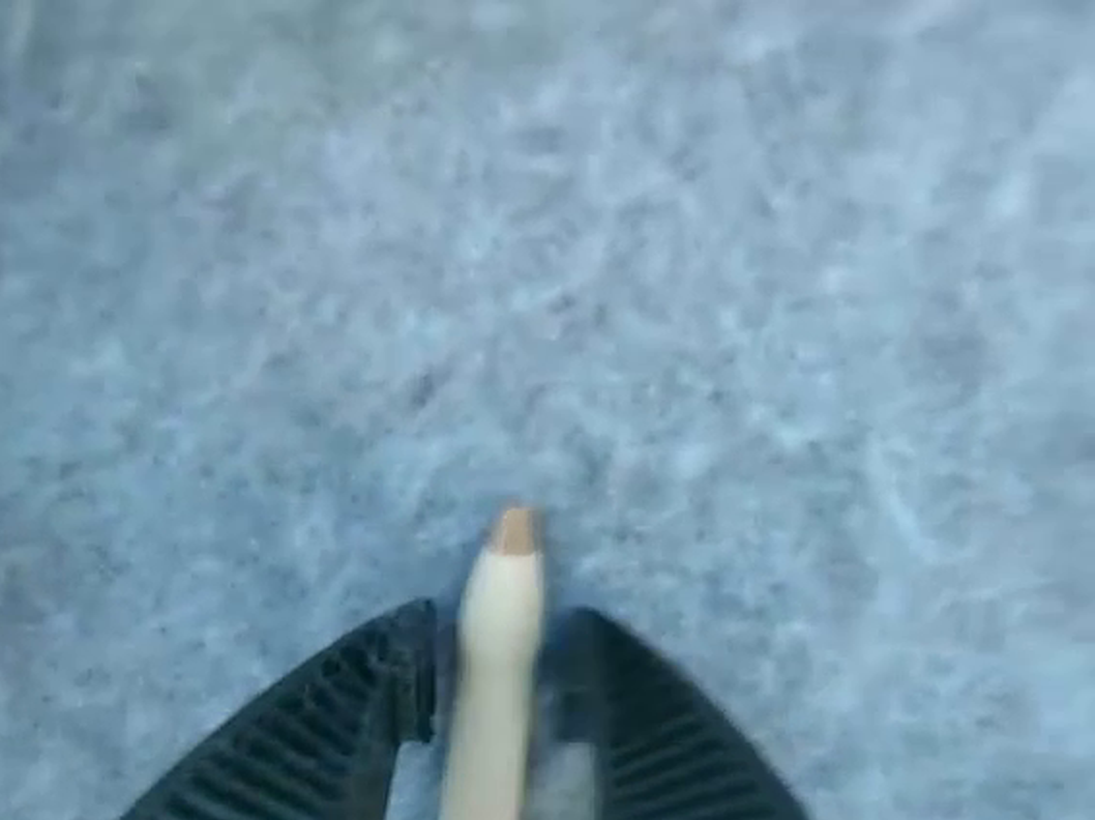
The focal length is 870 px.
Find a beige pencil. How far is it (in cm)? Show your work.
Location: (503, 598)
Edge pixels: (452, 715), (529, 723)
Size in the image = sqrt((529 - 452)**2 + (723 - 715)**2) = 77 px
Physical size ~ 1.0 cm
Distance = focal length * physical size / size in the image = 870 * 1.0 / 77 = 11.3 cm
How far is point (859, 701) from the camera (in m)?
0.114
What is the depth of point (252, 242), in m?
0.118
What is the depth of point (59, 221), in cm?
12.3
